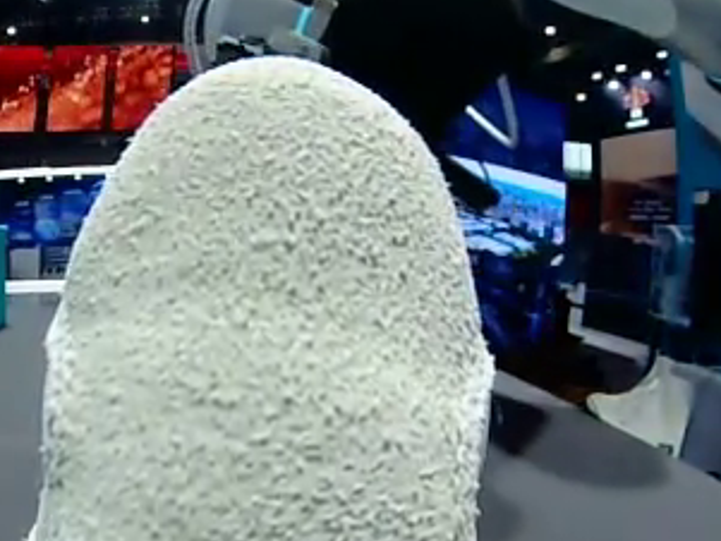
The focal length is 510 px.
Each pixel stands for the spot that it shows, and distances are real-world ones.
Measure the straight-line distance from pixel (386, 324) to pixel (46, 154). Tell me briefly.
Between pixel (386, 324) and pixel (46, 154), the distance is 227.0 inches.
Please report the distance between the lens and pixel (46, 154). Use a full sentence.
As far as I can tell, pixel (46, 154) is 181.8 inches from the camera.
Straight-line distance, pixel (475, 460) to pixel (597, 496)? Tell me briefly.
Pixel (475, 460) and pixel (597, 496) sit about 8.8 inches from each other.
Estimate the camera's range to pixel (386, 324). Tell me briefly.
Pixel (386, 324) appears at a camera distance of 2.5 inches.
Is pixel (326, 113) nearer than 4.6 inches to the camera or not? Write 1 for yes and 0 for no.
1
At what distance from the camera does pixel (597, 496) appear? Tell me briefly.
The z-distance from the camera to pixel (597, 496) is 9.1 inches.
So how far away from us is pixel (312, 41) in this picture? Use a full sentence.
Relative to the camera, pixel (312, 41) sits at a depth of 8.1 inches.
